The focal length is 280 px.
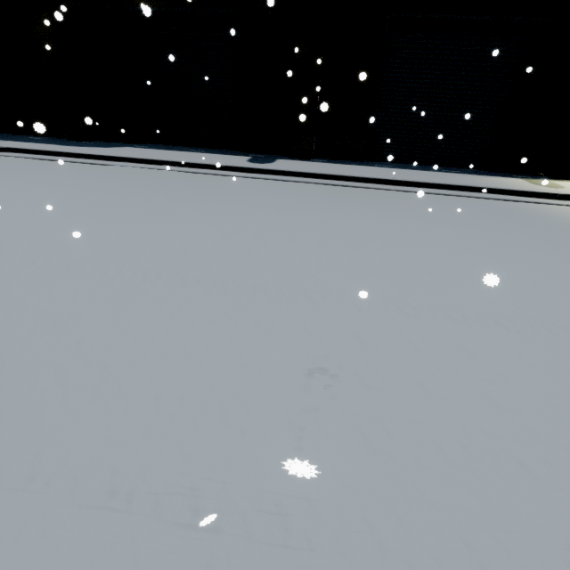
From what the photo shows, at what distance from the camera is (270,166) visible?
10258 mm

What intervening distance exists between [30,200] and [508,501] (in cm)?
994

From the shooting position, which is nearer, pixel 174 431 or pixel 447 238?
pixel 174 431

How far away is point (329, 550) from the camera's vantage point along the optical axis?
1856mm

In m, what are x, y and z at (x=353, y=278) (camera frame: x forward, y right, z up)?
(4.64, 1.11, 0.11)

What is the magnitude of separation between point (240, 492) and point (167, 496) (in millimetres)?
524

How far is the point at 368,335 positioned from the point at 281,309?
1.17m

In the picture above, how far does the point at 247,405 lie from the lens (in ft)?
8.82

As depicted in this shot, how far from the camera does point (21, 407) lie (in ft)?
8.41

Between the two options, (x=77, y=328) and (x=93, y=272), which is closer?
(x=77, y=328)

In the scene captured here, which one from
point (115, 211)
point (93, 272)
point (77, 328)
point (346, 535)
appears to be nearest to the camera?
point (346, 535)

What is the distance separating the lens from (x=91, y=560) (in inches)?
69.6

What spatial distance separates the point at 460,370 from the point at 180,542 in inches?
119

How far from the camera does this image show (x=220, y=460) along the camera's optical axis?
2.28 metres

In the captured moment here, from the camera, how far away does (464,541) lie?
1.93m

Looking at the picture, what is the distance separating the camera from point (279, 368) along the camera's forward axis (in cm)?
306

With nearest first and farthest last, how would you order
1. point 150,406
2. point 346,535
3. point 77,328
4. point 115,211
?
point 346,535, point 150,406, point 77,328, point 115,211

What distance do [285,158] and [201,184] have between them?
4.38m

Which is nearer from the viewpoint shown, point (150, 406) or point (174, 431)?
point (174, 431)

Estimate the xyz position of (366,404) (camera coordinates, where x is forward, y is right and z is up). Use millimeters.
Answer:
(2746, 785, -1154)

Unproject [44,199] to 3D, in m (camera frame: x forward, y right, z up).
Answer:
(7.09, -6.00, 2.14)

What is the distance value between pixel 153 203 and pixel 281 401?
6368 millimetres

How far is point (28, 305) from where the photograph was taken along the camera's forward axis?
3.72m
